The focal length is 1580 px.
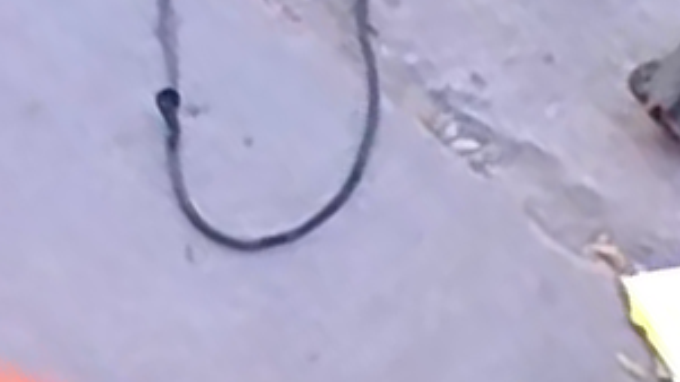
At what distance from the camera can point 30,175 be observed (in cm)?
89.7

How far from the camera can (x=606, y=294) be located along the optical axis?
33.79 inches

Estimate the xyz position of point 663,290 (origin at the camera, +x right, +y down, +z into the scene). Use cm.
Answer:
(17.8, 5.5, 86.1)

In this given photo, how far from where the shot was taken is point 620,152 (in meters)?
0.911

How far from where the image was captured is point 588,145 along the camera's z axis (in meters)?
0.913

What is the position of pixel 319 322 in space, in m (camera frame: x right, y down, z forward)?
(-0.010, 0.070, 0.852)

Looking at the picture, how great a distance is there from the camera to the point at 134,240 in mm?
876

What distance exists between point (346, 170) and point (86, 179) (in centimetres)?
14.3

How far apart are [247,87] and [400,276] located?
15.0 centimetres

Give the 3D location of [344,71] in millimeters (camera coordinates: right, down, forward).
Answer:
(3, -70, 935)

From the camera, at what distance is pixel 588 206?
89.4 centimetres

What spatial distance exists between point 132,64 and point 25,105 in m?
0.063

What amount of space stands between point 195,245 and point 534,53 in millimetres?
237

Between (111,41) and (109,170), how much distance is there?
0.085m

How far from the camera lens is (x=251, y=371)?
2.765 ft

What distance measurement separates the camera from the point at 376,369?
83.9 cm

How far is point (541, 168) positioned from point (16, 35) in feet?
1.032

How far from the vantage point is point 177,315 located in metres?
0.863
